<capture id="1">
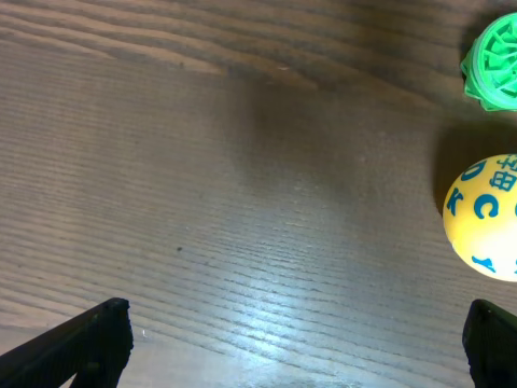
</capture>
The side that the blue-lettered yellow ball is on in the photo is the right.
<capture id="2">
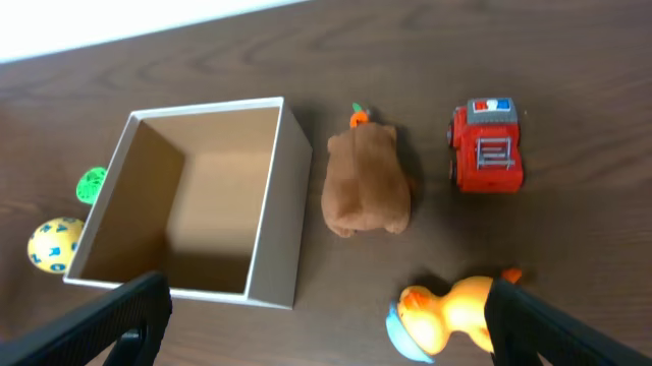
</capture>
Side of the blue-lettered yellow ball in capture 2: left.
